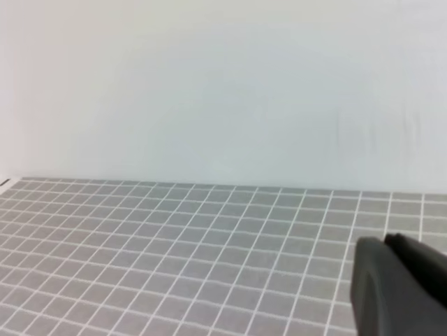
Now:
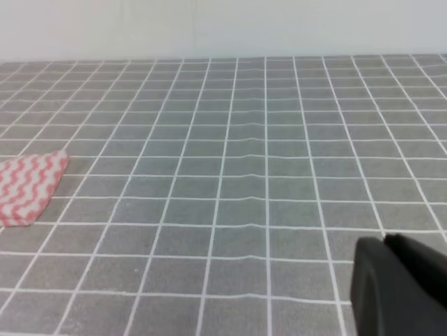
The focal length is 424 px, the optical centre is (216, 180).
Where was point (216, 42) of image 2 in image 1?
[430, 177]
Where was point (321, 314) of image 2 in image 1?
out of view
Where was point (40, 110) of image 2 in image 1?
[255, 266]
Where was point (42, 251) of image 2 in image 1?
out of view
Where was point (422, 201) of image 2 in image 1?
out of view
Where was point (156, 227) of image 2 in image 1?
out of view
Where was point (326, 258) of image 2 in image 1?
out of view
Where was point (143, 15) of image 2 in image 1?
[349, 151]
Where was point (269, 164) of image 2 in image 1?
out of view
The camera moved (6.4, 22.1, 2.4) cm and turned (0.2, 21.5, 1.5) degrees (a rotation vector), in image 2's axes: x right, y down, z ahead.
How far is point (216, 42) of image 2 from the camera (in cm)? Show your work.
Same point in image 1: (430, 177)
Lens distortion: small
With the camera's turn undone = (430, 177) rotated by (-0.2, -21.5, -1.5) degrees = (255, 176)
Shift in y = 176 - 42 = 134 px
Pixels from centre = 176 - 180 = -4 px
Depth = (focal length * move down - pixels from centre * move ahead) / shift = (424 * 22.1 - (-4) * 2.4) / 134 = (9370.4 - (-9.6)) / 134 = 9380 / 134 = 70.0 cm
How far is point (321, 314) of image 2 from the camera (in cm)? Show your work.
Same point in image 1: out of view, so can't triangulate
Depth by eye: about 27.9 cm
